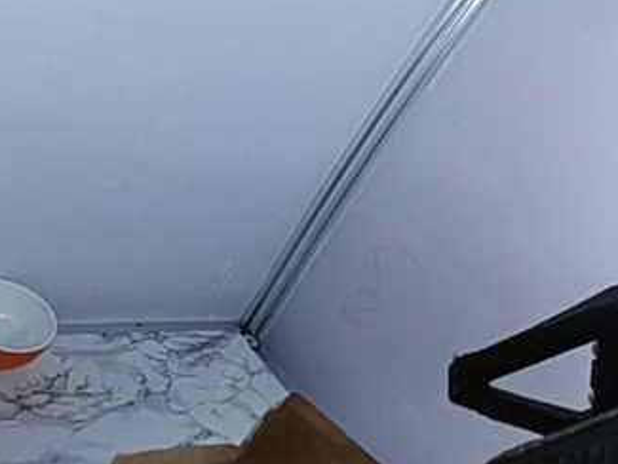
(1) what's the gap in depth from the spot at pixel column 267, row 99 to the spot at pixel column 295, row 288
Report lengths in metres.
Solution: 0.213 m
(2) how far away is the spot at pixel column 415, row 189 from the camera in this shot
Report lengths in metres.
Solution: 0.875 m
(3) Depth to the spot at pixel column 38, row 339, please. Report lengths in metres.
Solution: 0.644 m
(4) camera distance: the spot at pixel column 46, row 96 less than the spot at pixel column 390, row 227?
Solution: yep
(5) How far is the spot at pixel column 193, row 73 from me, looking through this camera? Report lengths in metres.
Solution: 0.686 m
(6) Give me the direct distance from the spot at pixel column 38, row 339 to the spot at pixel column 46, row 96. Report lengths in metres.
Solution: 0.250 m
